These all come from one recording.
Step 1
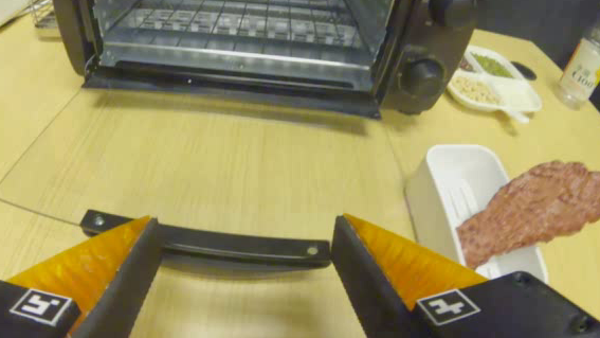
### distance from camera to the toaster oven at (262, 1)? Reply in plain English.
It's 14.3 in away.

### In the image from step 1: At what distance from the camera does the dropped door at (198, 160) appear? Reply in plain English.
That's 10.1 in.

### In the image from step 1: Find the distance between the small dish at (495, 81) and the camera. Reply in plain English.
I'd say 15.0 in.

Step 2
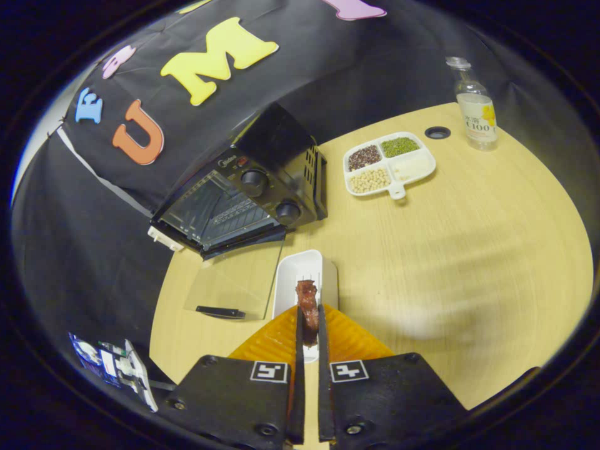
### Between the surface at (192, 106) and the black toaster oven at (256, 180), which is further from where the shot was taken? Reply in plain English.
The surface at (192, 106) lies farther out.

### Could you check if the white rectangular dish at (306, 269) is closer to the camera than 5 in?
No

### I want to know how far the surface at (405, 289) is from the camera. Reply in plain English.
I'd say 7.9 in.

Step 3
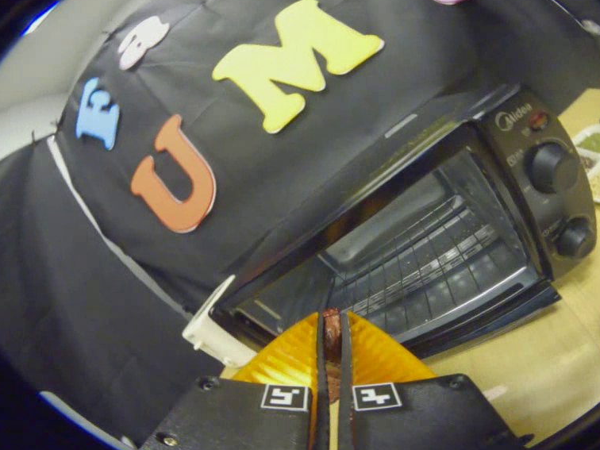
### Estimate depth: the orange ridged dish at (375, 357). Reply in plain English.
Roughly 3.6 in.

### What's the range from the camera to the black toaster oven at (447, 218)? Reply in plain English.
I'd say 12.0 in.

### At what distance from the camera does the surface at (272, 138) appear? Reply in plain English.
It's about 21.5 in away.

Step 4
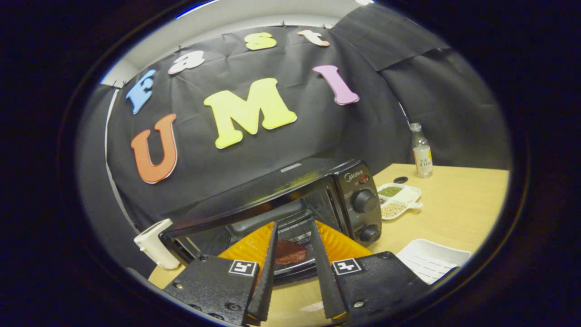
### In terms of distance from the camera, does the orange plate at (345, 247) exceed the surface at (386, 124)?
No

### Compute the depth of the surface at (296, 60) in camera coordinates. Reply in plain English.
Looks like 23.3 in.

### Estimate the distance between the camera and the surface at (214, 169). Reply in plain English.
The surface at (214, 169) sits about 19.8 in away.

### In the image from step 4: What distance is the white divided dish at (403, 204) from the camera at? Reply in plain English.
About 10.5 in from the camera.

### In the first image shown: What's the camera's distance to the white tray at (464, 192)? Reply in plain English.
Maybe 10.8 in.

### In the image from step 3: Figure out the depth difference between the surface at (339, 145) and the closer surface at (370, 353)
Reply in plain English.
The surface at (339, 145) is farther by 16.6 in.

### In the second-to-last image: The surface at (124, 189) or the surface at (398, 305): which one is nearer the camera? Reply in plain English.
That's the surface at (398, 305).

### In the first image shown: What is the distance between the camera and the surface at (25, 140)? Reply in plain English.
9.1 in from the camera.

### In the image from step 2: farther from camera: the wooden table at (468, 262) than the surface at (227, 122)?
No

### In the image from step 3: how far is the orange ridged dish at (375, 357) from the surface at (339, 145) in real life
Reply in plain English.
My estimate is 19.7 in.

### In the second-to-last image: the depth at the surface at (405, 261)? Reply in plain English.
Estimated at 12.4 in.

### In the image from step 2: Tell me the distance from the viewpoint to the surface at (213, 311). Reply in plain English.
Estimated at 11.3 in.

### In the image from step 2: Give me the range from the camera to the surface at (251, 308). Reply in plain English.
12.5 in, roughly.

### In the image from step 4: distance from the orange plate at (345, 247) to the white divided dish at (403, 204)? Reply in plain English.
roughly 11.6 in

